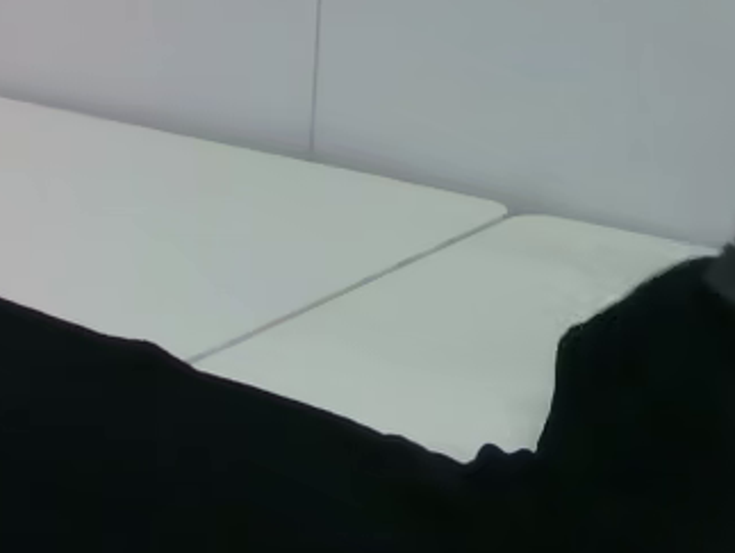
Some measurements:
[request] What is the true 3D distance from pixel 549,390 to pixel 226,174? Tell me briefly.
[reply] Looks like 0.424 m.
[request] What is the true 3D distance from pixel 242,508 to pixel 101,199? Tell me briefly.
[reply] Looks like 0.446 m.
[request] What is the true 3D distance from pixel 208,171 to pixel 135,226? Tell me briefly.
[reply] Looks like 0.150 m.
[request] closer one? pixel 424,365 / pixel 226,174
Tell me briefly.
[reply] That's pixel 424,365.
[request] Depth-wise, which is further back, pixel 242,508 or pixel 101,199? Tell me briefly.
[reply] Pixel 101,199 sits farther back.
[request] I need to know which is nearer the camera, pixel 208,171 or pixel 549,390. Tell me briefly.
[reply] Pixel 549,390, it seems.
[request] Where along the depth axis is pixel 135,226, counting from the camera? Tell me briefly.
[reply] Roughly 0.877 m from the viewpoint.
